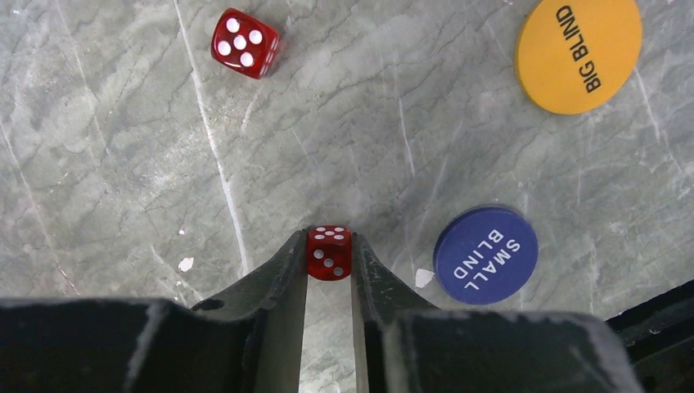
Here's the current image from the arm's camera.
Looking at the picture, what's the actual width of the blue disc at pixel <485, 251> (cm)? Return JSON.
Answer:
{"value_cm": 4.7}
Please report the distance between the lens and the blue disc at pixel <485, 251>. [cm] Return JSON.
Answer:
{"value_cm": 15.7}
